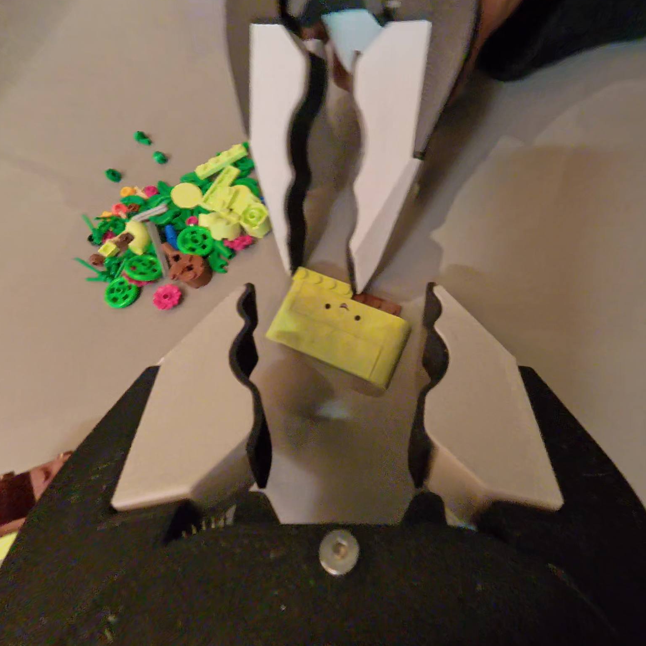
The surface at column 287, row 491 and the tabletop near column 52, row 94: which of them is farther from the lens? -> the tabletop near column 52, row 94
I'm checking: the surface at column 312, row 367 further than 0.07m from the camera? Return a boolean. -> true
